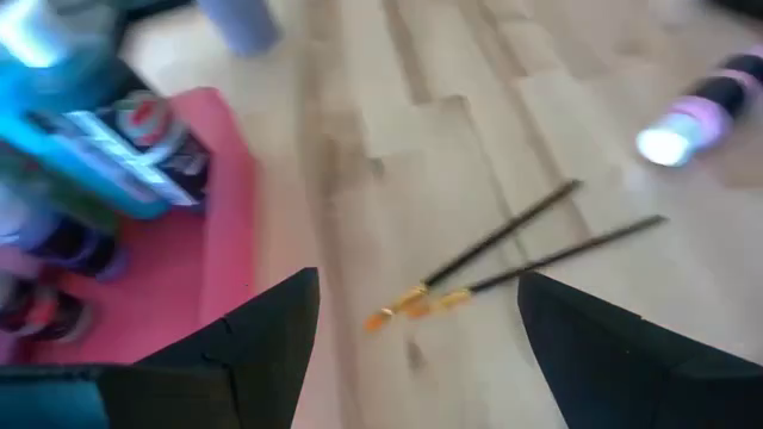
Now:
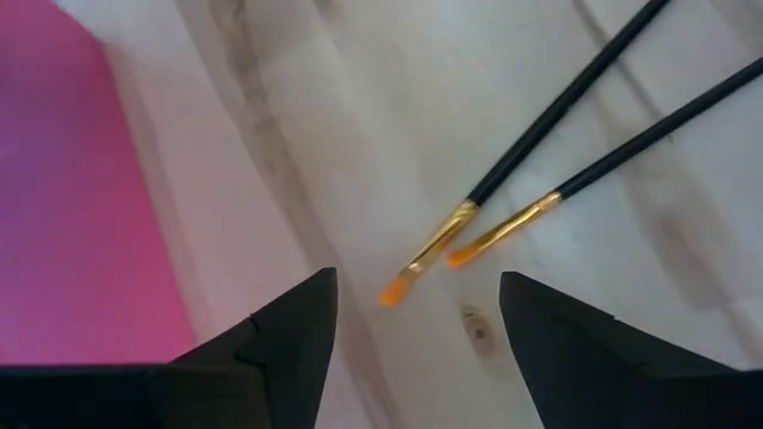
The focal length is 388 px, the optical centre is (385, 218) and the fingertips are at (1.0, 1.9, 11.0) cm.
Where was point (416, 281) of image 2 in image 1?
[388, 322]
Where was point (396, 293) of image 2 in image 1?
[374, 323]
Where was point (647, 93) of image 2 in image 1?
[525, 251]
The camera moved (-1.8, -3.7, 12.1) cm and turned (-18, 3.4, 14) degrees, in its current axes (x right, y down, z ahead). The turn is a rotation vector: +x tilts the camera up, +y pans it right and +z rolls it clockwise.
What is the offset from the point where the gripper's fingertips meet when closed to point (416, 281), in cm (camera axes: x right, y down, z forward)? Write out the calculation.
Same point in image 1: (388, 322)
Lens distortion: small
Corrected for the turn = (388, 322) rotated by (18, -3.4, -14) degrees = (375, 198)
Shift in y = 198 - 281 = -83 px
Pixels from centre = 198 - 218 = -20 px
Depth = (focal length * move down - pixels from centre * move ahead) / shift = (388 * (-3.7) - (-20) * 12.1) / (-83) = (-1435.6 - (-242)) / (-83) = -1193.6 / (-83) = 14.4 cm
Right of the camera = (x - centre x) * depth / focal length = (416 - 385) * 14.4 / 388 = 1.2 cm
Down from the camera = (y - centre y) * depth / focal length = (281 - 218) * 14.4 / 388 = 2.3 cm
From the fingertips = (right, down, depth) - fingertips = (1.2, 2.3, 14.4) - (1.0, 1.9, 11.0) = (0.2, 0.4, 3.4) cm
Is that point where the fingertips would close? no
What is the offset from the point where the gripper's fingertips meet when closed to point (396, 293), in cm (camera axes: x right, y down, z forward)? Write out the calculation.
Same point in image 1: (374, 323)
Lens distortion: small
Corrected for the turn = (374, 323) rotated by (18, -3.4, -14) degrees = (362, 202)
Shift in y = 202 - 293 = -91 px
Pixels from centre = 202 - 218 = -16 px
Depth = (focal length * move down - pixels from centre * move ahead) / shift = (388 * (-3.7) - (-16) * 12.1) / (-91) = (-1435.6 - (-193.6)) / (-91) = -1242 / (-91) = 13.6 cm
Right of the camera = (x - centre x) * depth / focal length = (396 - 385) * 13.6 / 388 = 0.4 cm
Down from the camera = (y - centre y) * depth / focal length = (293 - 218) * 13.6 / 388 = 2.6 cm
From the fingertips = (right, down, depth) - fingertips = (0.4, 2.6, 13.6) - (1.0, 1.9, 11.0) = (-0.6, 0.7, 2.6) cm
Is that point where the fingertips would close? no
